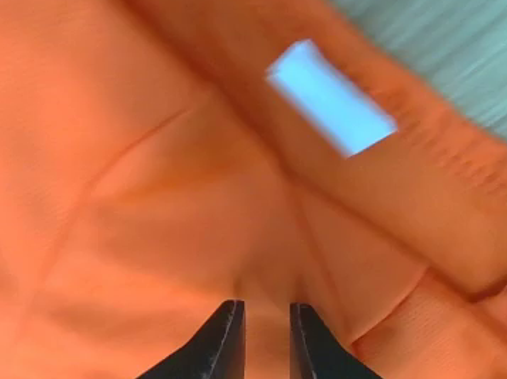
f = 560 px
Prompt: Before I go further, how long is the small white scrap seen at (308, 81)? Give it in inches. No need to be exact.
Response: 1

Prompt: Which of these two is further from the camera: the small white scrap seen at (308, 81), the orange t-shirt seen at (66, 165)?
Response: orange t-shirt

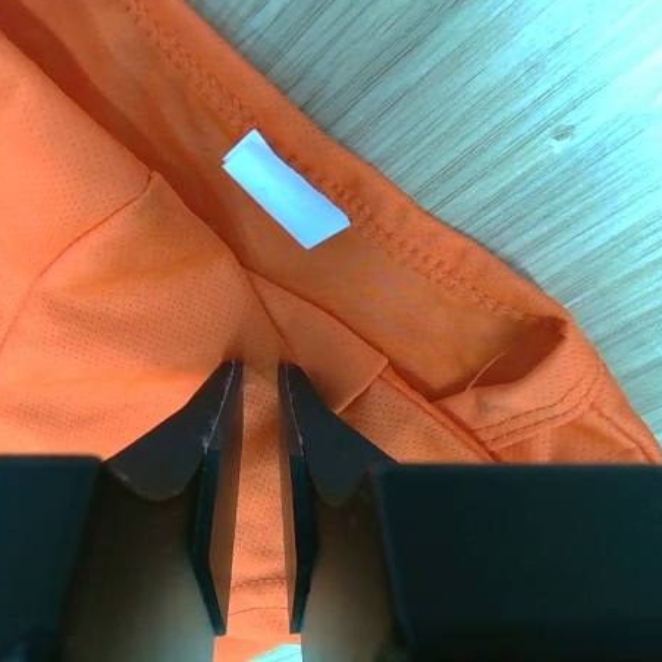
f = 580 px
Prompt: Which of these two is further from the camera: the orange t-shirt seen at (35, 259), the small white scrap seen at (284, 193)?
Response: orange t-shirt

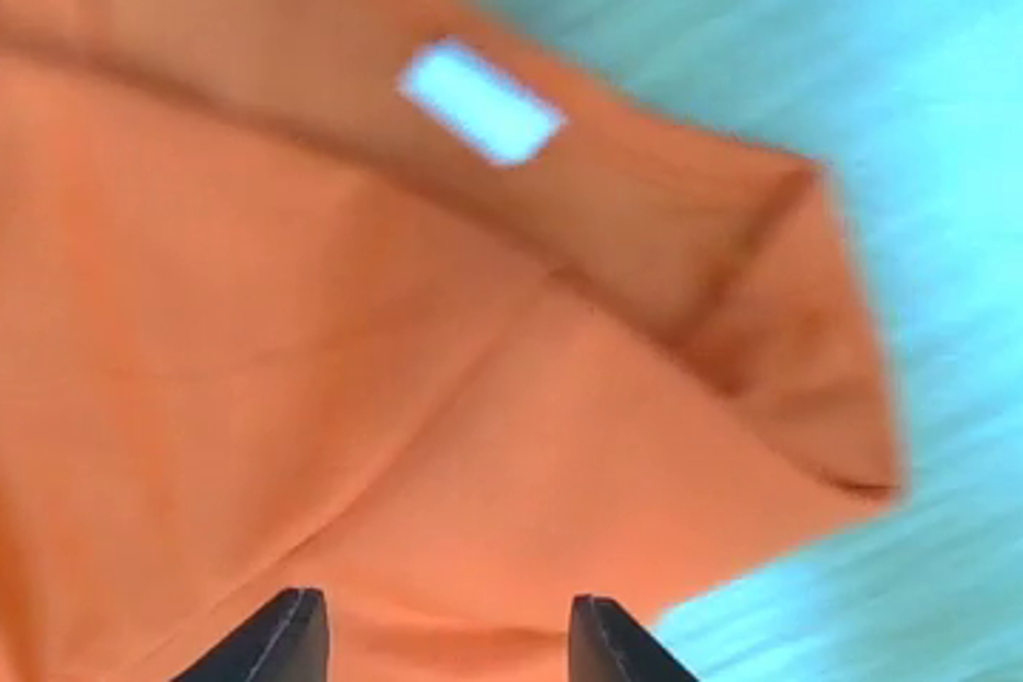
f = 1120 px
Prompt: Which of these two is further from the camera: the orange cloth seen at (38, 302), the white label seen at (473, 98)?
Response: orange cloth

